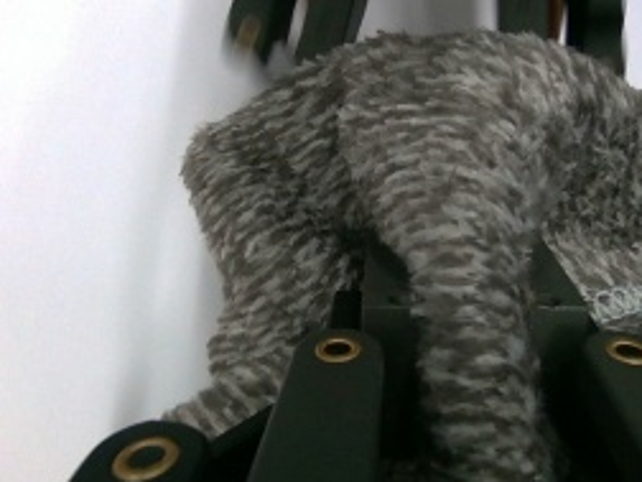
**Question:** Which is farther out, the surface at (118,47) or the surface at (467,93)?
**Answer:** The surface at (118,47).

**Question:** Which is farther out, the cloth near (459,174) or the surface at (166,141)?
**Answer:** The surface at (166,141).

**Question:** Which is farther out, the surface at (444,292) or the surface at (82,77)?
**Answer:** The surface at (82,77).

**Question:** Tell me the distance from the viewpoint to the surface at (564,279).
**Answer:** About 7.9 centimeters from the camera.

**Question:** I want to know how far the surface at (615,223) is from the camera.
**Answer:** Close to 9.1 centimeters.

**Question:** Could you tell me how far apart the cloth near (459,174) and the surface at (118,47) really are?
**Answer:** About 18.2 centimeters.

